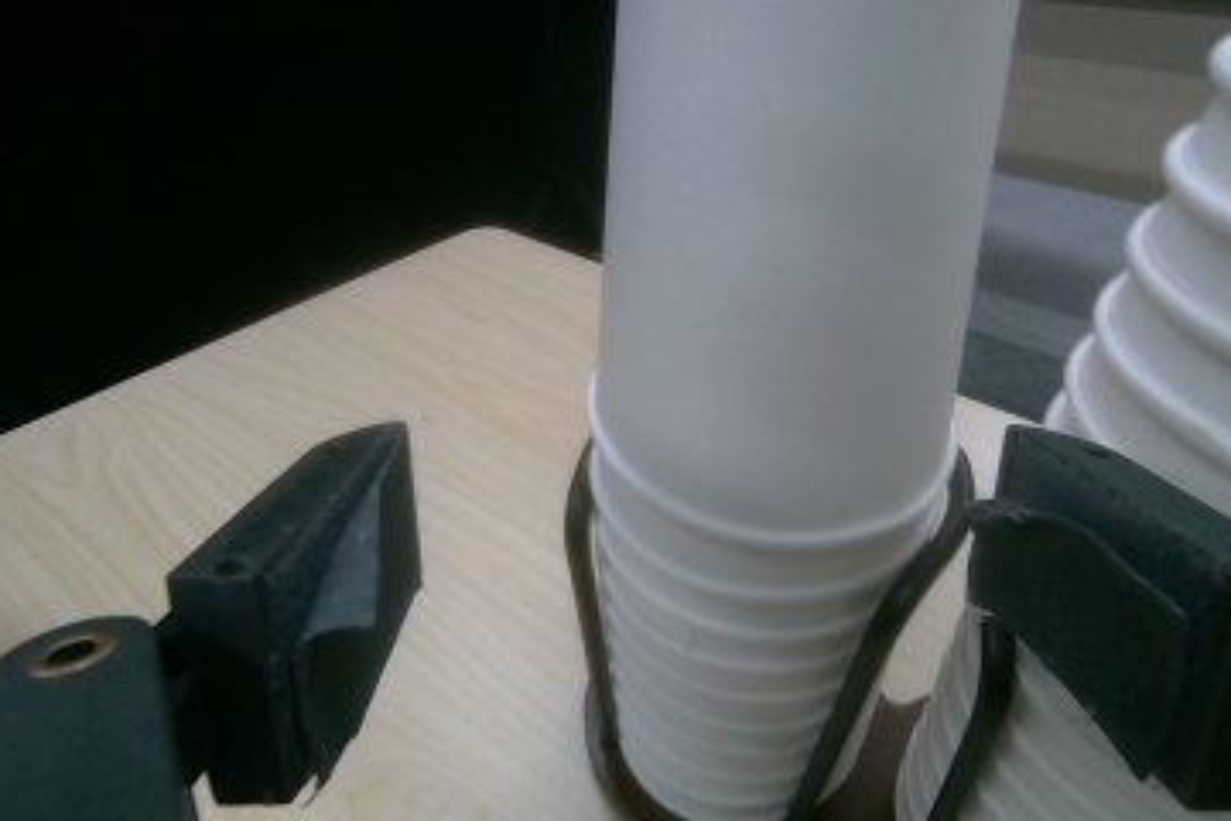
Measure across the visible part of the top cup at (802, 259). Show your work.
Physical span ≈ 6.8 cm
Opposite edges: (606, 246), (971, 271)
Apparent span = √((971 − 606)² + (271 − 246)²) = 366 px
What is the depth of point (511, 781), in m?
0.27
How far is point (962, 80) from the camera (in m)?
0.11
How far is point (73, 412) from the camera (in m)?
0.44
